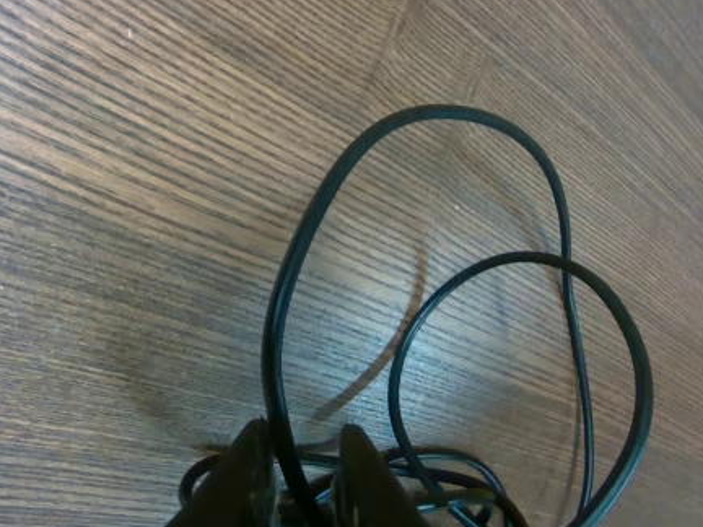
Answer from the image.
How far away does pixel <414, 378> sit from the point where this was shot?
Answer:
7.2 inches
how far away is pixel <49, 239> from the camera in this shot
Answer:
4.5 inches
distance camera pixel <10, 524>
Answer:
4.6 inches
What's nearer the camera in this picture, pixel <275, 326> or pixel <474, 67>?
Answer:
pixel <275, 326>
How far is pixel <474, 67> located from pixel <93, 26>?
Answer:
4.8 inches
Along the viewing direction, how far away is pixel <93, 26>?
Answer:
4.5 inches
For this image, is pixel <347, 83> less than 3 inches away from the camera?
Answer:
no
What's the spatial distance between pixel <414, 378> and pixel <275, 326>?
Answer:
2.4 inches
